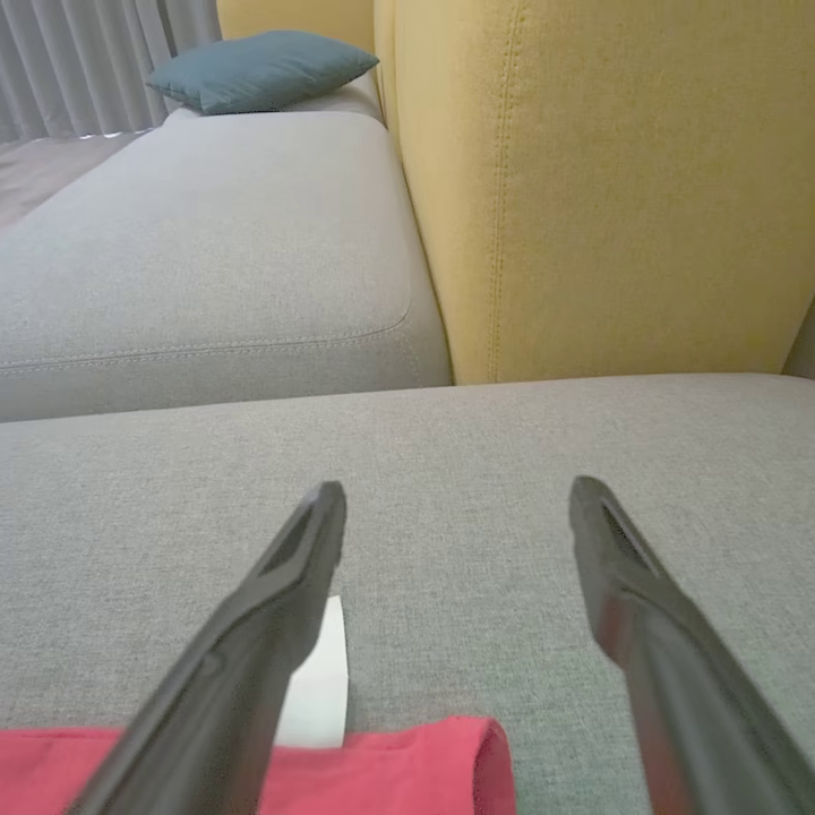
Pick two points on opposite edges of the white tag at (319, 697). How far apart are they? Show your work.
Actual size ≈ 4.9 cm
Edges: (307, 747), (343, 610)
Size in pixels = √((343 − 307)² + (747 − 610)²) = 142 px
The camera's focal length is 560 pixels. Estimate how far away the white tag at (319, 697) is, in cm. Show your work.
Depth = focal length × actual size ÷ size in pixels = 560 × 4.9 ÷ 142 = 19.3 cm
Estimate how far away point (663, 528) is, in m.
0.258
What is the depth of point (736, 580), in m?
0.235
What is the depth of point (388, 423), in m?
0.334
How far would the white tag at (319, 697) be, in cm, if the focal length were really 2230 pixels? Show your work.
Depth = focal length × actual size ÷ size in pixels = 2230 × 4.9 ÷ 142 = 77.0 cm
